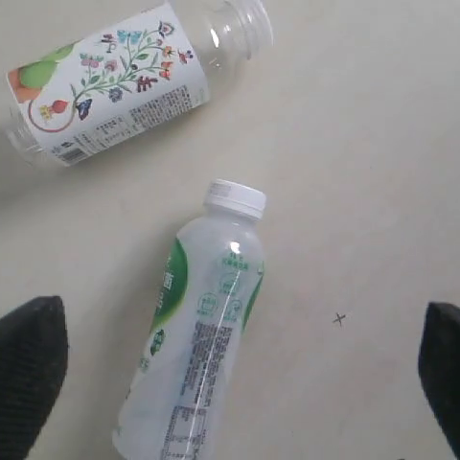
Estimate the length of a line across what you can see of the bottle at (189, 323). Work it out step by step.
Actual size ≈ 5.5 cm
Edges: (155, 314), (240, 338)
Apparent size = √((240 - 155)² + (338 - 314)²) = 88 px
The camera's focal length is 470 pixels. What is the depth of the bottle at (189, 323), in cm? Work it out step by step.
Depth = focal length · actual size / apparent size = 470 · 5.5 / 88 = 29.4 cm
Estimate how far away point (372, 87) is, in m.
0.359
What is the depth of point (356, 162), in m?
0.354
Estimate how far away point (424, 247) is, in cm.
35.0
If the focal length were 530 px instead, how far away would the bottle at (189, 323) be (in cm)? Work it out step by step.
Depth = focal length · actual size / apparent size = 530 · 5.5 / 88 = 33.1 cm
